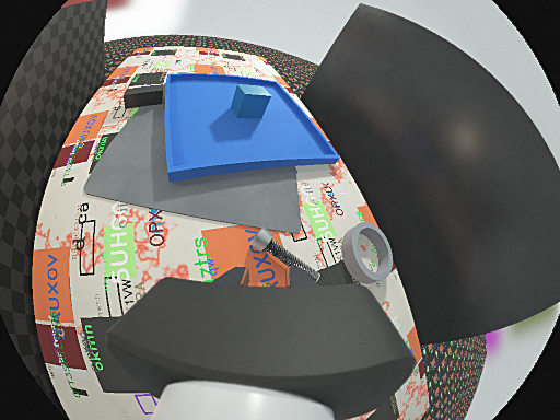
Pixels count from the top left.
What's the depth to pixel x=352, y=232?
25.3 cm
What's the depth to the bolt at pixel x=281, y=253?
20.1 cm
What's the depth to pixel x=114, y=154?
18.1 cm
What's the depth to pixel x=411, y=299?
50.3 cm
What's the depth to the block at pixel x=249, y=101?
28.7 cm
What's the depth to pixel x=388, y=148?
55.4 cm
